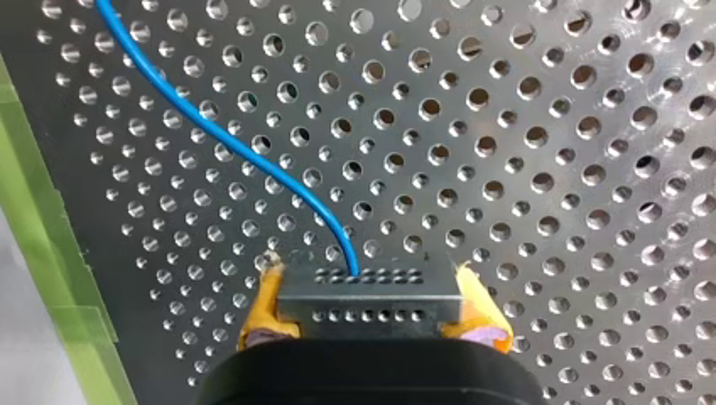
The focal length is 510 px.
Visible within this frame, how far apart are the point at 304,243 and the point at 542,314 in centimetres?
11.9

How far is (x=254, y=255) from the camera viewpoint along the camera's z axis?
0.263 meters

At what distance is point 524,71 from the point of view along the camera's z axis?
0.202 m

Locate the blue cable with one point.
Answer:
(222,140)

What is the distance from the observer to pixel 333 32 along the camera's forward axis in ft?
0.694

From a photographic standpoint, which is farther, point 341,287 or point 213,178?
point 213,178

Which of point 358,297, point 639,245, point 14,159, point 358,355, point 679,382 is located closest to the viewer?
point 358,355

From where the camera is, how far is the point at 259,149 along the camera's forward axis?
23.9 cm

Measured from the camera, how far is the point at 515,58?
7.90 inches

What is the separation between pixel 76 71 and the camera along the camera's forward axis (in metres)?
0.244

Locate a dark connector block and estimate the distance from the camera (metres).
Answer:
(367, 313), 0.113 metres

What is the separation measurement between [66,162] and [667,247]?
290 mm

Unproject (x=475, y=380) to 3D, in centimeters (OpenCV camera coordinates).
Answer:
(1.7, 2.5, 7.7)

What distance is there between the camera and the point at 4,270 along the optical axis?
0.310m

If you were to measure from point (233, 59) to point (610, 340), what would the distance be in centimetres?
21.7

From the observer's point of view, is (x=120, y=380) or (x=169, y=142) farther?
(x=120, y=380)

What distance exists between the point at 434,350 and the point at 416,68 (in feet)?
0.500

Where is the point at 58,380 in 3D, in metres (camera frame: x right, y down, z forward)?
(-0.199, 0.108, 0.336)

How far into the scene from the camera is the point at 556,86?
0.202 meters
